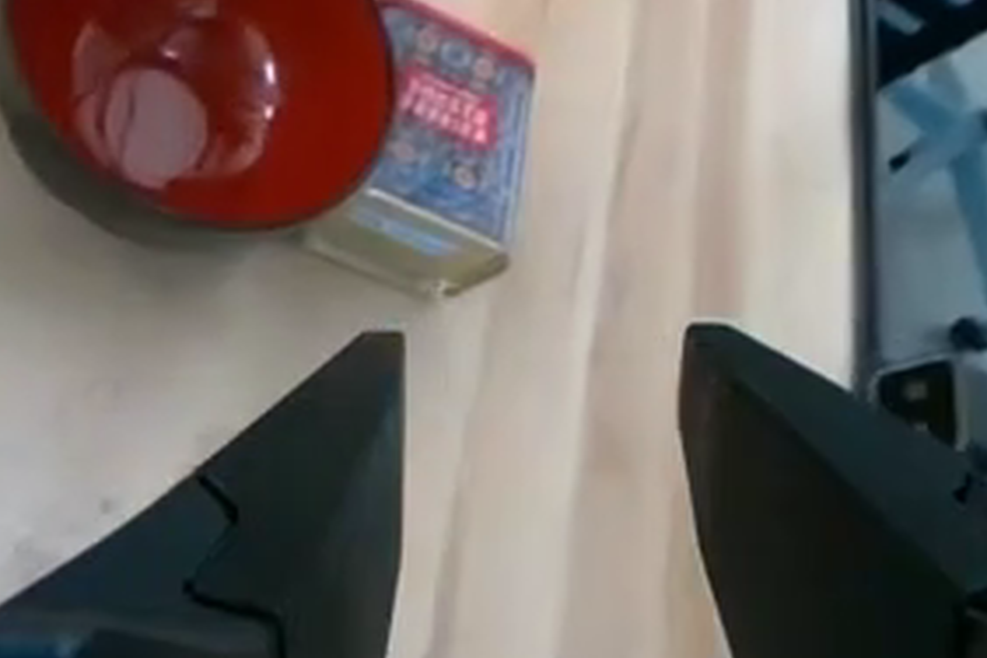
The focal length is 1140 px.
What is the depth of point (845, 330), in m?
0.51
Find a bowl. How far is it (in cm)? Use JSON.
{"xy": [190, 61], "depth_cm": 34.5}
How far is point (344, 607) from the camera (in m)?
0.07
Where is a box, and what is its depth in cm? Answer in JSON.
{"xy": [442, 138], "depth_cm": 36.9}
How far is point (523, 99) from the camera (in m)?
0.39
